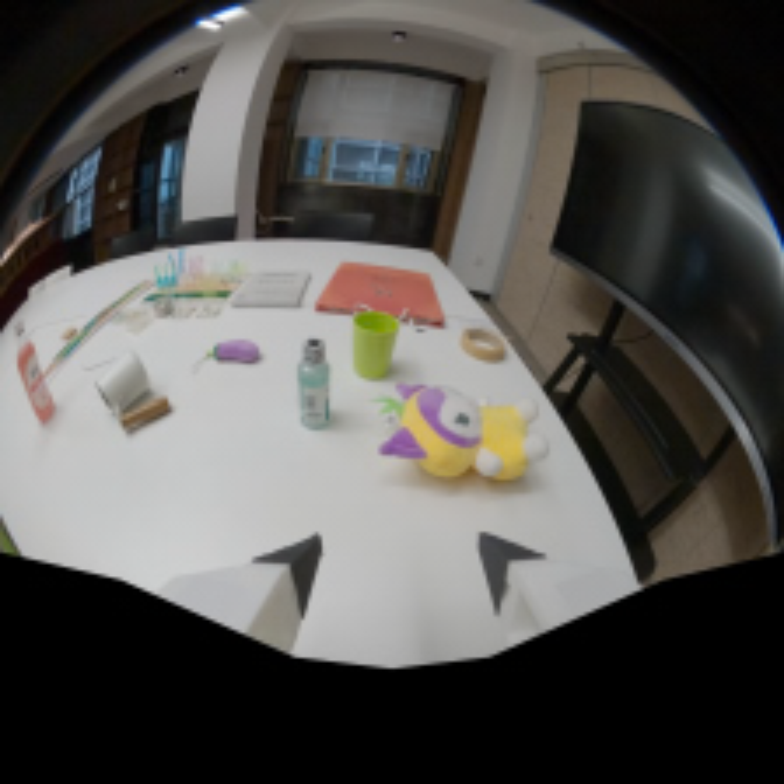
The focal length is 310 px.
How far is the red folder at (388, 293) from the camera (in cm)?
80.8
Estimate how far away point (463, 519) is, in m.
0.32
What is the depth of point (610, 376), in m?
0.94
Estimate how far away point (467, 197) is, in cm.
273.8
